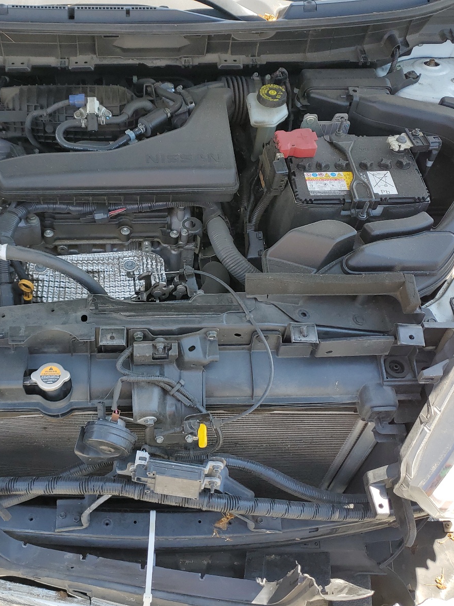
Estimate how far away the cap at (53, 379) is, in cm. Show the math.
Endpoints: (40, 366), (65, 396)
True size ≈ 5.6 cm
Apparent size = sqrt((65 - 40)^2 + (396 - 366)^2) = 39 px
Focal length ≈ 610 px
Distance = focal length * true size / apparent size = 610 * 5.6 / 39 = 87.6 cm
